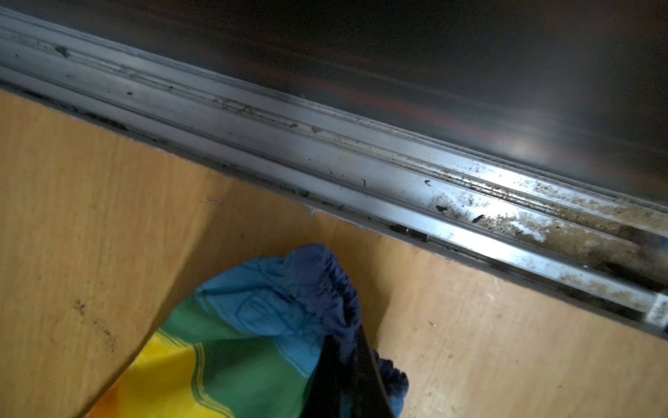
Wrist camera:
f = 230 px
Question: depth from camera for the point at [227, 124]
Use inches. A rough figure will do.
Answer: 7 in

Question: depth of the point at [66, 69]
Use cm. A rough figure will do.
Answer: 20 cm

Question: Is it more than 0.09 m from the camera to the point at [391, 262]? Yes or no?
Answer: Yes

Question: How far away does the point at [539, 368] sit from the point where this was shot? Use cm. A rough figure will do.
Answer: 11 cm

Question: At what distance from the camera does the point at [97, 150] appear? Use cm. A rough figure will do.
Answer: 15 cm

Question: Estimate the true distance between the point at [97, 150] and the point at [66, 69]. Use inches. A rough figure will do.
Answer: 5 in

